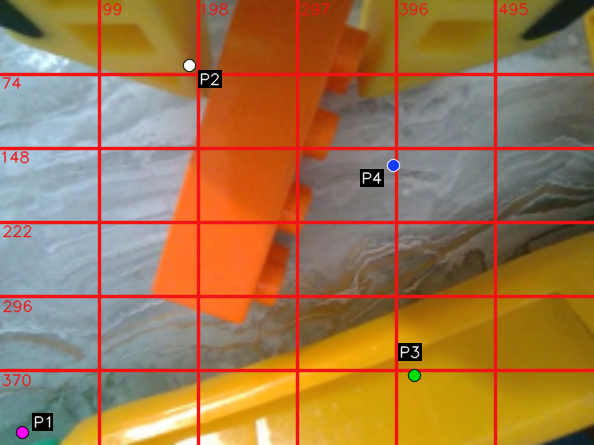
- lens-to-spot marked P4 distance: 10.2 centimetres
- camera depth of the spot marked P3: 6.9 centimetres
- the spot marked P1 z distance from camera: 11.6 centimetres
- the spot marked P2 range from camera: 7.3 centimetres
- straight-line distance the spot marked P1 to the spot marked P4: 13.4 centimetres
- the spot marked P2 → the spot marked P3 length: 6.9 centimetres
